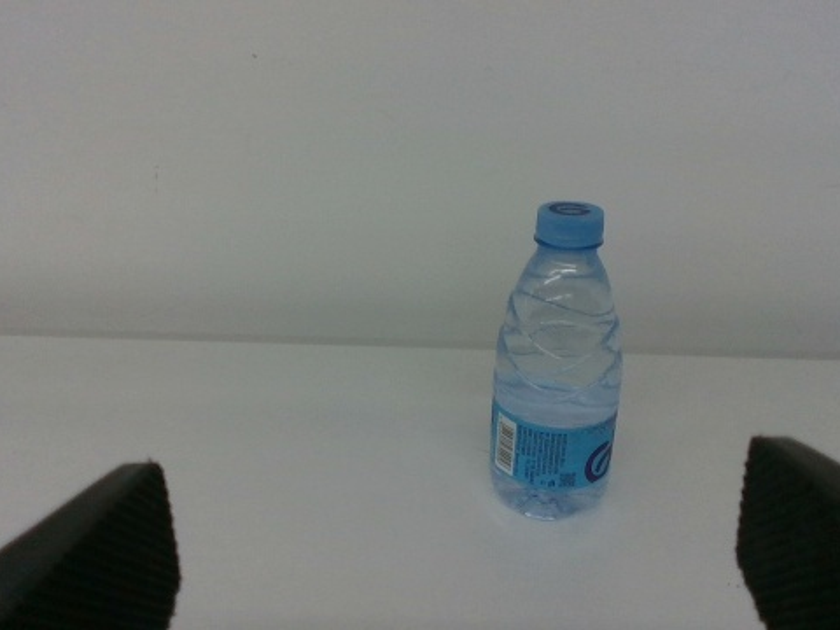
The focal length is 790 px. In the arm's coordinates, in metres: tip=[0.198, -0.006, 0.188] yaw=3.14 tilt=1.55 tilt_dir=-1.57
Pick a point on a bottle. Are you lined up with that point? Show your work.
Bottle: at (557, 375)
Spot straight below the gripper: below the picture
Gap right in the picture ≈ 0.057 m
Gap up in the picture ≈ 0.238 m
Picture right, in the arm's axes = (cos(yaw), sin(yaw)) = (cos(3.14), sin(3.14)) = (-1.000, 0.002)
Picture up, in the arm's axes = (-sin(yaw), cos(yaw)) = (-0.002, -1.000)
Move = gap right · picture right + gap up · picture up = 0.057 · (-1.000, 0.002) + 0.238 · (-0.002, -1.000) = (-0.057, -0.238) m
Target = tip + move = (0.198, -0.006) + (-0.057, -0.238) = (0.141, -0.244) m
Length of the move = √((-0.057)² + (-0.238)²) = 0.245 m
Lined up (within 0.02 m)? 0.245 ≥ 0.02, so no
